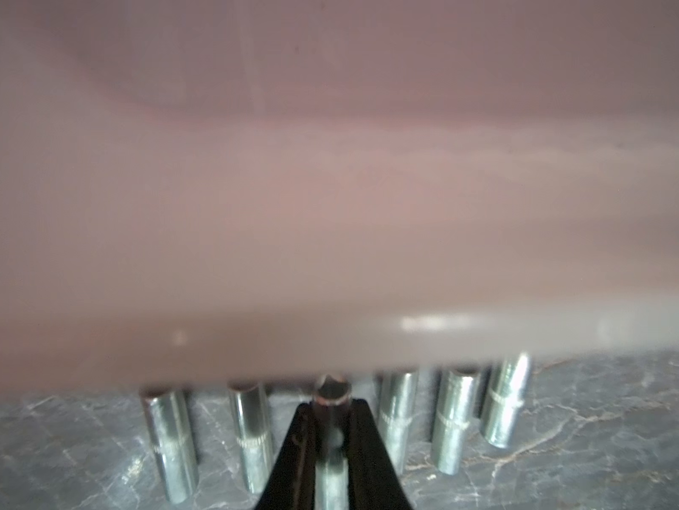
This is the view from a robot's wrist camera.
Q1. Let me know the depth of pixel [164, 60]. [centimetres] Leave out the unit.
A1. 6.3

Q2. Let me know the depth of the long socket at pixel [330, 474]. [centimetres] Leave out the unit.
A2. 8.8

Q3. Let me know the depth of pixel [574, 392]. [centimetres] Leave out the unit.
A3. 12.2

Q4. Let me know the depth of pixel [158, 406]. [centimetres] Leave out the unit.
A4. 8.9

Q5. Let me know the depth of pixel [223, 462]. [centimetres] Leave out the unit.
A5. 11.3

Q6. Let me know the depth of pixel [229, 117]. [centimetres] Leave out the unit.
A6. 6.9

